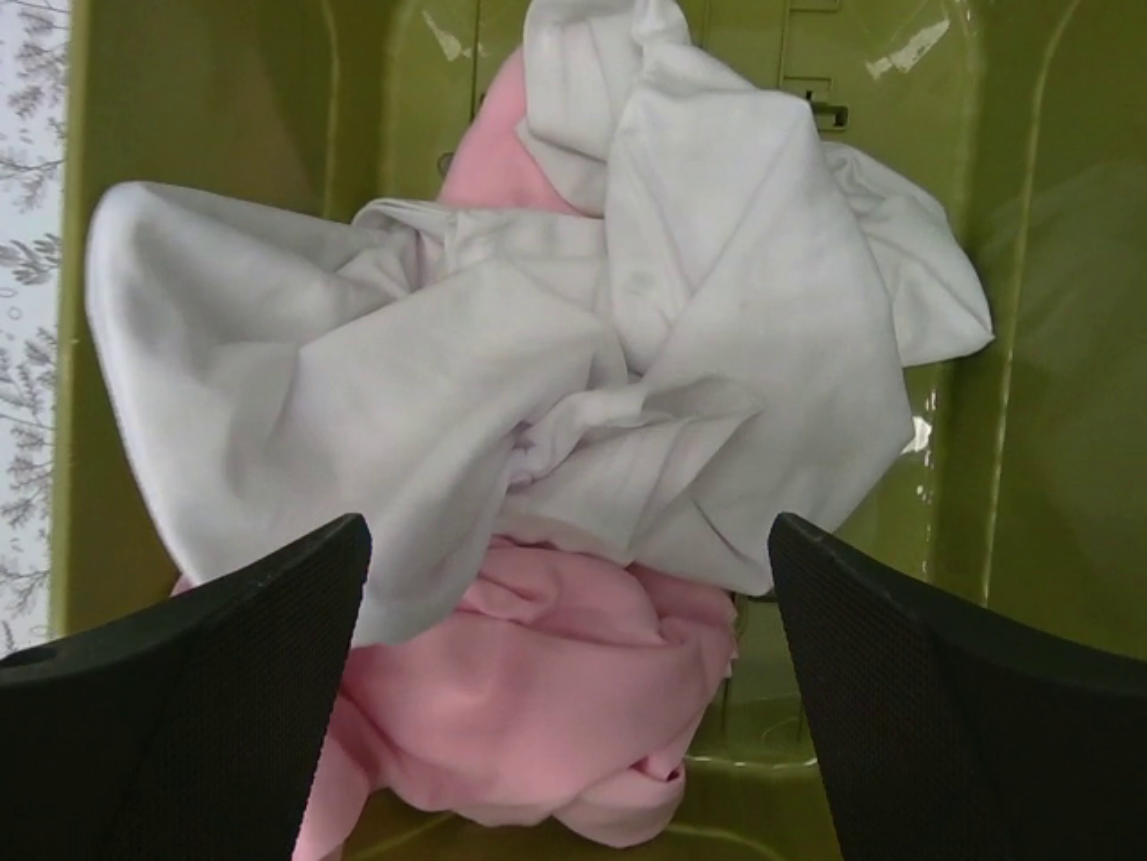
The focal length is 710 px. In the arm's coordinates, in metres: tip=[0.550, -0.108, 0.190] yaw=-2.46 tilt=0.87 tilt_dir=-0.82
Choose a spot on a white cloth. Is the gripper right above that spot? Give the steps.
White cloth: pixel (647, 381)
Where the gripper would land: (589, 502)
Offset right in the image: about 0.018 m
Offset up in the image: about 0.036 m
Image right, in the arm's axes = (cos(yaw), sin(yaw)) = (cos(-2.46), sin(-2.46)) = (-0.777, -0.630)
Image up, in the arm's axes = (-sin(yaw), cos(yaw)) = (0.630, -0.777)
Move = offset right * image right + offset up * image up = 0.018 * (-0.777, -0.630) + 0.036 * (0.630, -0.777) = (0.009, -0.039) m
Goal = tip + move = (0.550, -0.108) + (0.009, -0.039) = (0.559, -0.147) m
Length of the move = sqrt(0.009^2 + (-0.039)^2) = 0.040 m
Lined up (within 0.02 m)? 0.040 >= 0.02, so no
